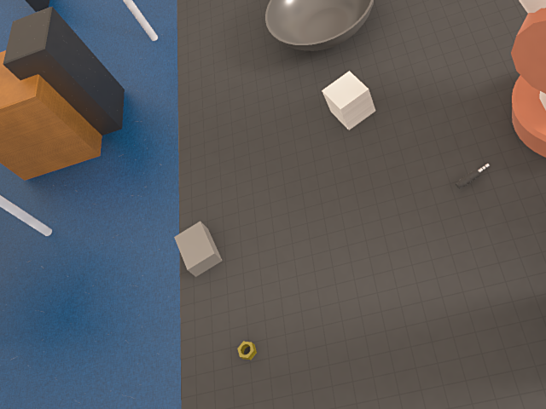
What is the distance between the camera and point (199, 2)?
0.907 meters

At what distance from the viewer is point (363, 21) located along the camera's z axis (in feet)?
2.325

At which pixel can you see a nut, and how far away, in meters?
[242,348], 0.580 meters

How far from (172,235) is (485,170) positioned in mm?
1281

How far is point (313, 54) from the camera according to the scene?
759 millimetres

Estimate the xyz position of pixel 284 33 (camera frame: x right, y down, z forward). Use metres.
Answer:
(0.016, -0.236, 0.775)

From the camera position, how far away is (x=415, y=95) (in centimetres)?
66.6

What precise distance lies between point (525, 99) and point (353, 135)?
0.637 ft

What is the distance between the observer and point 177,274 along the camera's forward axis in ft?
5.462

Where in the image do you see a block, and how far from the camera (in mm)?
(198,249), 642 mm

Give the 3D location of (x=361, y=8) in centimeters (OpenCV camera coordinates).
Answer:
(12.0, -26.5, 75.5)

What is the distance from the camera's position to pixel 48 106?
5.962ft

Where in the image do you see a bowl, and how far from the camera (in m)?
(316, 21), 0.784 m

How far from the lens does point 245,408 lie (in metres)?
0.553

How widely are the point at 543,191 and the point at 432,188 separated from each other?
0.110m

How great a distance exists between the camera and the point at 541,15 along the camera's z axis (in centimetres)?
44.0

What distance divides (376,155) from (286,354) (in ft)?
0.808
